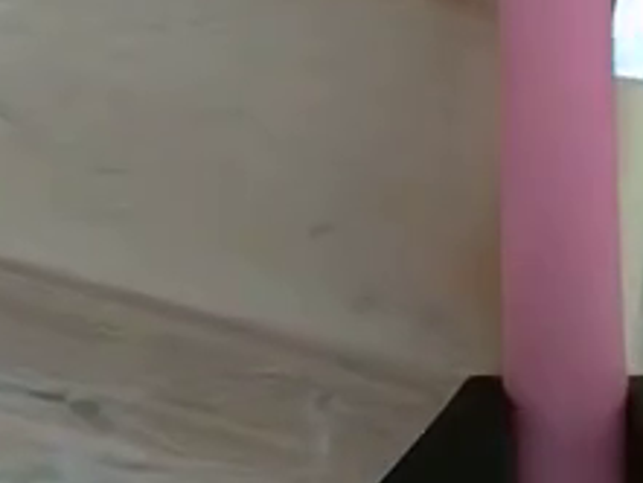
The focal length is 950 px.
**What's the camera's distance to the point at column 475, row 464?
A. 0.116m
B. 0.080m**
B.

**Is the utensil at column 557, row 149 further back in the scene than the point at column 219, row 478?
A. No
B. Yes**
A.

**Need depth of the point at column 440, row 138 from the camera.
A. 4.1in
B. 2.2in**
A.

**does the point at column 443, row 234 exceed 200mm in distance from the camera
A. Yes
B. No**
B.

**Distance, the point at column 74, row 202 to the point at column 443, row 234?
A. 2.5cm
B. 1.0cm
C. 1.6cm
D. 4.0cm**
D.

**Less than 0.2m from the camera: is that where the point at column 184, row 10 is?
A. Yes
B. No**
A.

